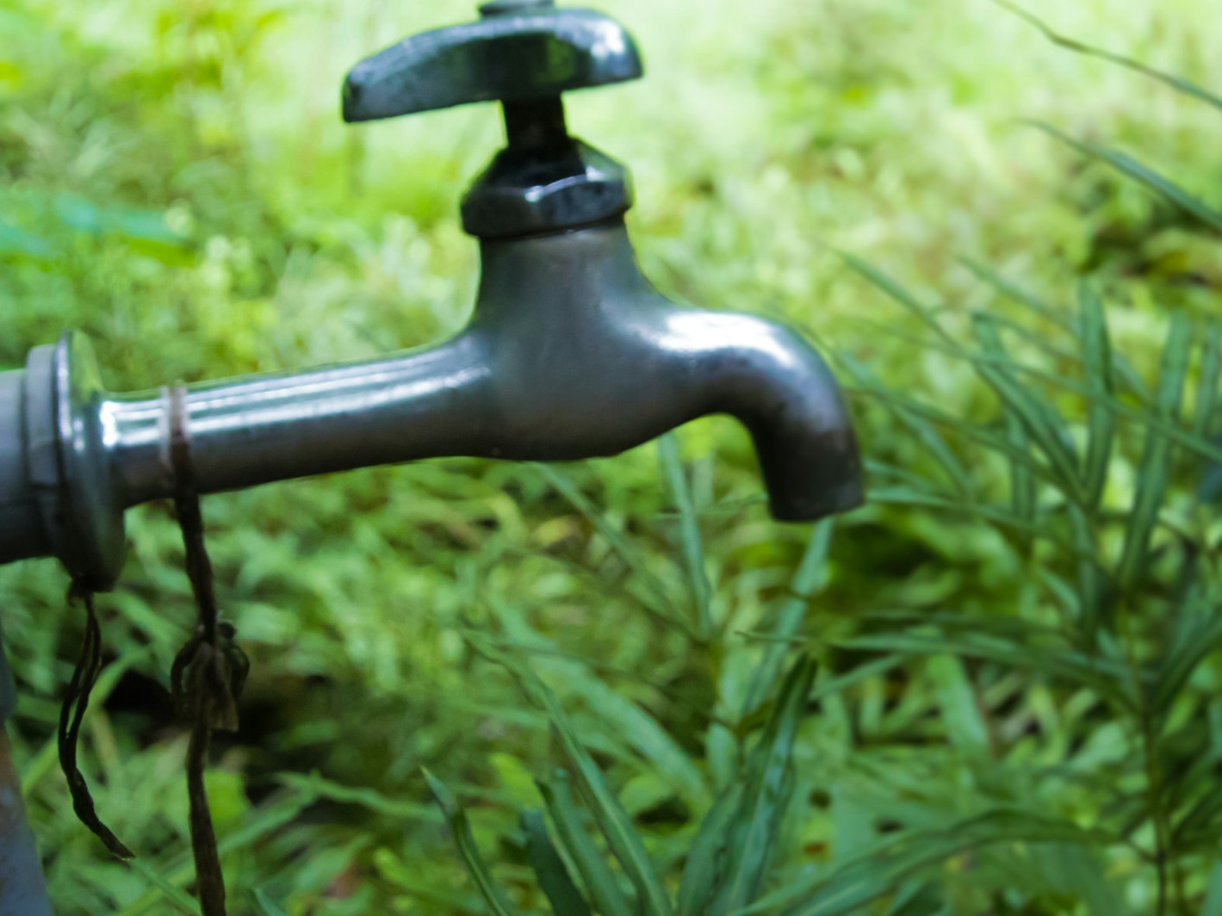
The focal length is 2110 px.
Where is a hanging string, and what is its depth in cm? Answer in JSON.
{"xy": [80, 712], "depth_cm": 31.2}
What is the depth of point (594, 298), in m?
0.314
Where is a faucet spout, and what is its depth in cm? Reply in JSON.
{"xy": [517, 388], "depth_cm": 31.4}
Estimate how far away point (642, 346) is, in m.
0.315
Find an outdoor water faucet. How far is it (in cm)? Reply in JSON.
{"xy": [325, 421], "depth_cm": 31.1}
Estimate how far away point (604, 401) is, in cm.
31.5
